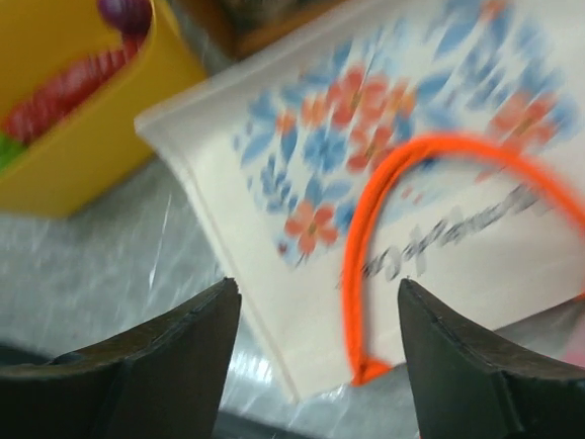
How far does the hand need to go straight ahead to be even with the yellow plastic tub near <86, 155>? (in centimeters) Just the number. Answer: 26
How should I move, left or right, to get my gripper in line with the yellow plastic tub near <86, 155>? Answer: left
